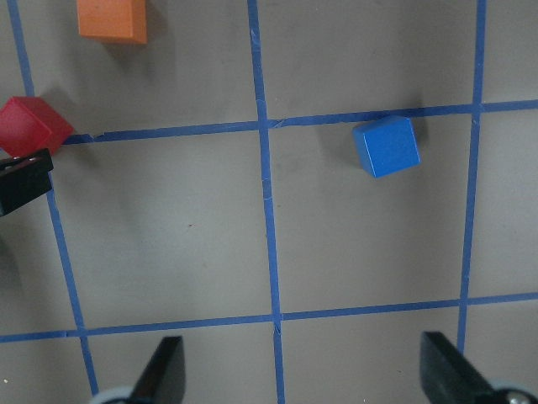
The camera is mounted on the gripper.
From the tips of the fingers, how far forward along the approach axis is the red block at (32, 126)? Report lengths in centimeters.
23.0 cm

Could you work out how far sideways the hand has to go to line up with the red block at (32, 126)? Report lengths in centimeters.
Left 24.4 cm

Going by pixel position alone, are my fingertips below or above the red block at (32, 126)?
Below

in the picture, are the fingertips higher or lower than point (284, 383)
Higher

